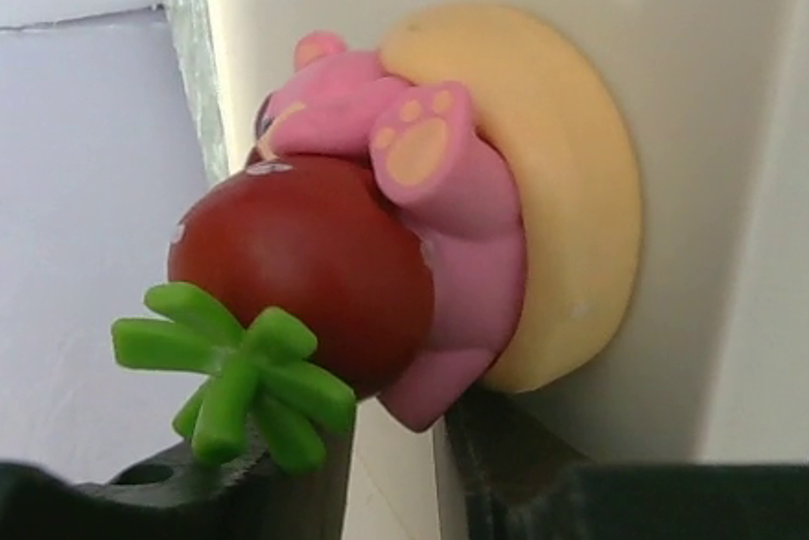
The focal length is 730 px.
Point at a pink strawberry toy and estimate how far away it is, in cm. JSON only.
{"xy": [369, 258], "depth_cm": 8.5}
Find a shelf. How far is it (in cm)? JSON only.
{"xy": [701, 93], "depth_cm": 7.9}
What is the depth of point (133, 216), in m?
0.511
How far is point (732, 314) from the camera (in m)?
0.082
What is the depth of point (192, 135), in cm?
53.7
